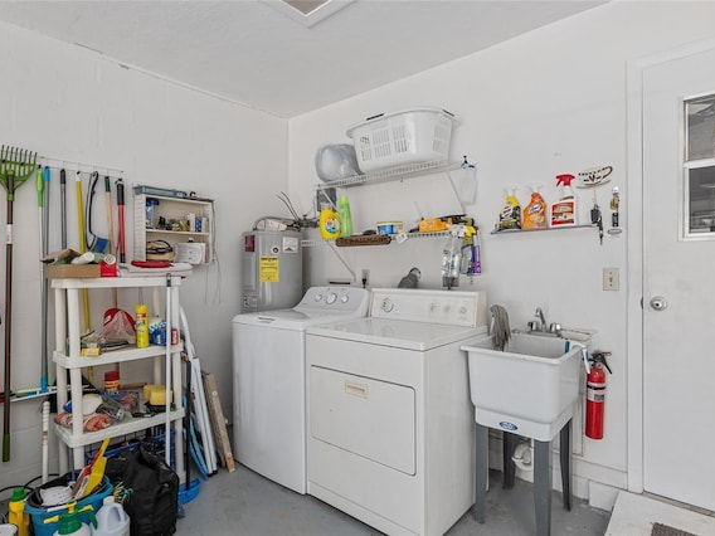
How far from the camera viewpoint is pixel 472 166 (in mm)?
2428

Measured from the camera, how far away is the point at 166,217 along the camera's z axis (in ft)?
9.27

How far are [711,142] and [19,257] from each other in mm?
3491

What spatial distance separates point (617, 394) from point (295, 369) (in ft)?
5.37

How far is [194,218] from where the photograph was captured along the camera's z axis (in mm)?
2894

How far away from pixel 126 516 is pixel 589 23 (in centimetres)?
316

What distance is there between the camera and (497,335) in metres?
2.09

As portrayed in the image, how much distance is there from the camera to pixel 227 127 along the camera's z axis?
318 cm

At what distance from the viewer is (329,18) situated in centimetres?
214

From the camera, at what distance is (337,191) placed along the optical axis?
10.3ft

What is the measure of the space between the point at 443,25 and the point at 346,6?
1.80ft

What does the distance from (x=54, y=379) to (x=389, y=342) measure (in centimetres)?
195

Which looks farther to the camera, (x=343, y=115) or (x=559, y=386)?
(x=343, y=115)

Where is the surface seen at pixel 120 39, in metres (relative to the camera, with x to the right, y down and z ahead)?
(-1.35, -1.30, 2.36)

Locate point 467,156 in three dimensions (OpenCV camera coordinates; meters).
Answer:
(0.69, -0.69, 2.50)

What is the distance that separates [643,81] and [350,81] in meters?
1.77

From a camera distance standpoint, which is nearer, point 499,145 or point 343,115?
point 499,145

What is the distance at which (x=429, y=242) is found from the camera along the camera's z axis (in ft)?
8.66

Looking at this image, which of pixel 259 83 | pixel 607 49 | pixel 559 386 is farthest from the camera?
pixel 259 83

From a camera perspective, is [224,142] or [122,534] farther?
[224,142]

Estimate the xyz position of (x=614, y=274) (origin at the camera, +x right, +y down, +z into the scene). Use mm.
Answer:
(1276, 34, 1970)

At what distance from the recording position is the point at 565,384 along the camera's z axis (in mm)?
1753

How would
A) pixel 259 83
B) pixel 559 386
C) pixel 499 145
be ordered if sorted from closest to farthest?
pixel 559 386, pixel 499 145, pixel 259 83
